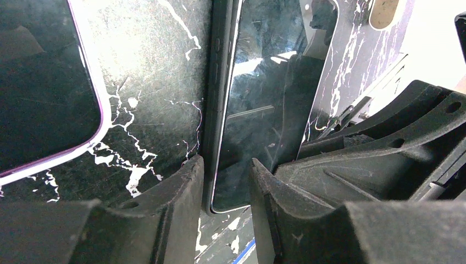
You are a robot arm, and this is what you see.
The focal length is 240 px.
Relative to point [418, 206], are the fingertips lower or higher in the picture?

The fingertips are higher in the picture.

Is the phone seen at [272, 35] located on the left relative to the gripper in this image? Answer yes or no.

no

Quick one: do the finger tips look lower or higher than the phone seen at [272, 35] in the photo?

In the photo, the finger tips appear lower than the phone seen at [272, 35].

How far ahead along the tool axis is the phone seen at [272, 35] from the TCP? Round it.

I'd say 4 cm.

